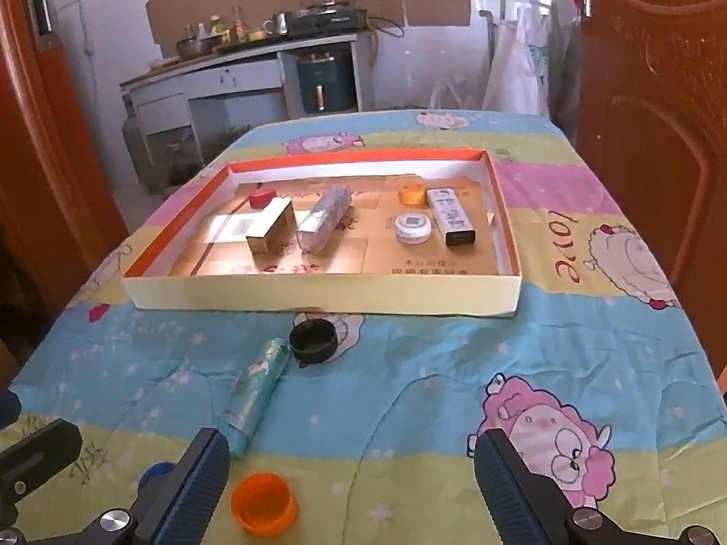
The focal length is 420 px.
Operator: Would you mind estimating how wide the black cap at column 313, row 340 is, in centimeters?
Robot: 3.1 centimeters
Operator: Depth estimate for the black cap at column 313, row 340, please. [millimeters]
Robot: 265 millimeters
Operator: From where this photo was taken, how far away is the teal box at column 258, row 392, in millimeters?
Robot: 230 millimeters
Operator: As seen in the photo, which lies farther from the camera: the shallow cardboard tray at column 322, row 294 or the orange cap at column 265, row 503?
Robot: the shallow cardboard tray
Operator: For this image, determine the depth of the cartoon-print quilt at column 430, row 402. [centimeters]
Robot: 22.2 centimeters
